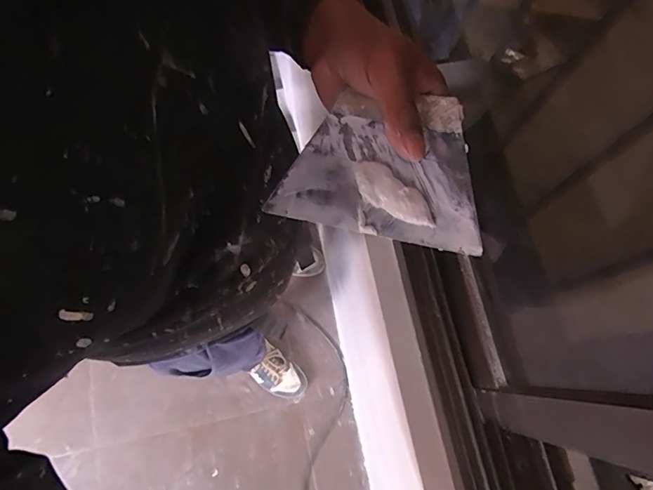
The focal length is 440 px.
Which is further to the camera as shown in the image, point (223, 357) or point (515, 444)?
point (223, 357)

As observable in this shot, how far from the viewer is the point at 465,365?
435 millimetres

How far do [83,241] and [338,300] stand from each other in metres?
1.278

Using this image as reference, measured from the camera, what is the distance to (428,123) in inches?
11.54

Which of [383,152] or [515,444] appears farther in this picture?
[515,444]

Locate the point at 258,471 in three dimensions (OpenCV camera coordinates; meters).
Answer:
(-0.205, 0.685, 1.335)

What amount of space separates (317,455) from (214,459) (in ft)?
1.036

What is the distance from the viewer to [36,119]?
0.560 feet

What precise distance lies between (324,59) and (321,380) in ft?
4.037

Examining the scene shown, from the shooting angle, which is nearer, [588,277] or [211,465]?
[588,277]

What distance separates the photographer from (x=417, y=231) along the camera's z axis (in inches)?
11.11

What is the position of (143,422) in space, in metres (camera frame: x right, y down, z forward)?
(-0.589, 0.571, 1.420)

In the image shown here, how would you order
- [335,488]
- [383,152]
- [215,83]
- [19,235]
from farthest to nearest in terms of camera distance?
[335,488], [383,152], [215,83], [19,235]

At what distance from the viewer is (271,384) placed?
1345 mm

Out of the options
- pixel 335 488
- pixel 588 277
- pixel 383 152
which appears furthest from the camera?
pixel 335 488

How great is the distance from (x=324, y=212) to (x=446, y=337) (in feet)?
0.734

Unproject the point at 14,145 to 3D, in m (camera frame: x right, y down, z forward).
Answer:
(-0.120, -0.038, 0.169)

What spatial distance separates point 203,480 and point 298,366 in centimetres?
43.6

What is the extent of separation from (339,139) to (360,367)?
1206mm

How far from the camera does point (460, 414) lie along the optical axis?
1.397 ft

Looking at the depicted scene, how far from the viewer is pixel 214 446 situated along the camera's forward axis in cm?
136.7

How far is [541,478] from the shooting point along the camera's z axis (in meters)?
0.422

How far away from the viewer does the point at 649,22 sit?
354mm
